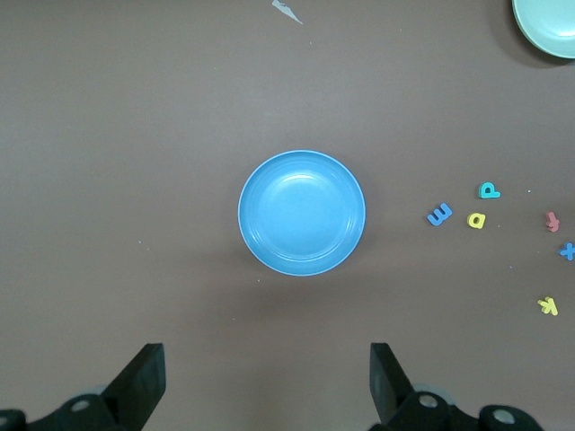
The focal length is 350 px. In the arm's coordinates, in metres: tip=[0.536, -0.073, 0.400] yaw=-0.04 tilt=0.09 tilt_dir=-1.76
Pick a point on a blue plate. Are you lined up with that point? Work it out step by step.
Blue plate: at (302, 204)
Where the gripper would land: (287, 213)
Error right in the picture ≈ 0.024 m
Error up in the picture ≈ 0.014 m
Picture right, in the arm's axes = (cos(yaw), sin(yaw)) = (cos(-0.04), sin(-0.04)) = (0.999, -0.040)
Picture up, in the arm's axes = (-sin(yaw), cos(yaw)) = (0.040, 0.999)
Move = error right × picture right + error up × picture up = 0.024 × (0.999, -0.040) + 0.014 × (0.040, 0.999) = (0.025, 0.013) m
New position = tip + move = (0.536, -0.073) + (0.025, 0.013) = (0.561, -0.060) m
Distance to move = √(0.025² + 0.013²) = 0.028 m
Lined up (within 0.02 m)? 0.028 ≥ 0.02, so no
